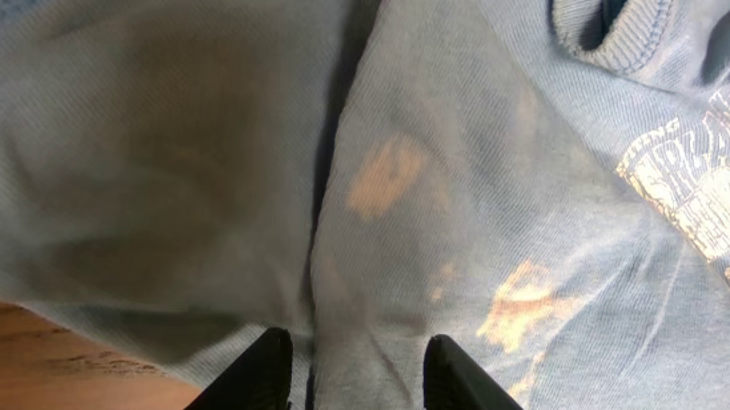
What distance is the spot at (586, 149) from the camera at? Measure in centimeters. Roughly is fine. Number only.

12

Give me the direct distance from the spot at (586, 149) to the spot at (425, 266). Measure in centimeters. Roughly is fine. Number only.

5

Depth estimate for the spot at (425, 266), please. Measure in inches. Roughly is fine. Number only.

4

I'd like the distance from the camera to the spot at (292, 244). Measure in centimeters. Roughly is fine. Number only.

10

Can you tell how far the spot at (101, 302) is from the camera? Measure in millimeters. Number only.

90

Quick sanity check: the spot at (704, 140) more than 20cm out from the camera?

no

